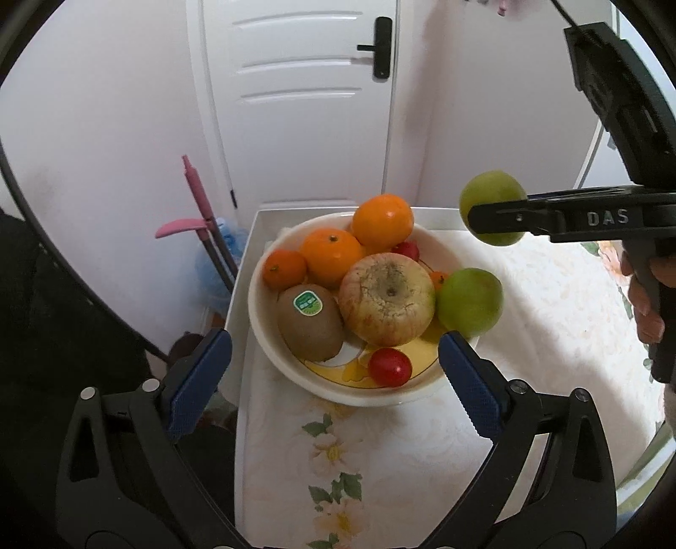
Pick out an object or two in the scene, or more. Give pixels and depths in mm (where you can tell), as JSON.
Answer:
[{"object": "green apple", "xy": [469, 302], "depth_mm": 154}, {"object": "large mottled apple", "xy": [387, 300], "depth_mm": 167}, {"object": "bench", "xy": [380, 485]}, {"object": "stickered kiwi", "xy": [309, 323], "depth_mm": 177}, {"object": "small red fruit", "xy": [389, 367], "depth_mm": 163}, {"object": "bowl", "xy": [270, 338], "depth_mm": 178}]

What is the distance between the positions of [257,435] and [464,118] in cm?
95.8

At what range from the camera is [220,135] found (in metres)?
0.970

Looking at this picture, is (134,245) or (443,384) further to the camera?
(134,245)

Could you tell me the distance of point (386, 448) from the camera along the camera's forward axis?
147 mm

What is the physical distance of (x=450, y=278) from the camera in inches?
6.83

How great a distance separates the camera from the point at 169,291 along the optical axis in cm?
73.1

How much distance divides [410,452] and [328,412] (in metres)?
0.069

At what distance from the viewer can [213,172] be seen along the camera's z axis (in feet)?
3.563

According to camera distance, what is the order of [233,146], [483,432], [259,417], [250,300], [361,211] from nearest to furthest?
[483,432], [259,417], [250,300], [361,211], [233,146]

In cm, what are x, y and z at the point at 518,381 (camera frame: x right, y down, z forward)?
(6.3, 4.3, 6.6)

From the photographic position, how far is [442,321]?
171mm

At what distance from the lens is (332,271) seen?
8.57 inches

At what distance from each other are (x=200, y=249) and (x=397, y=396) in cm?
85.0

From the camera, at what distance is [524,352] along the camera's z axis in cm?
19.1

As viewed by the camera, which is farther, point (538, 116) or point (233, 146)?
point (233, 146)

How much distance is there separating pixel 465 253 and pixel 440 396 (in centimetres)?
17.2

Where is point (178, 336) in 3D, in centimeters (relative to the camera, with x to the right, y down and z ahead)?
(-55.0, 27.4, 75.5)
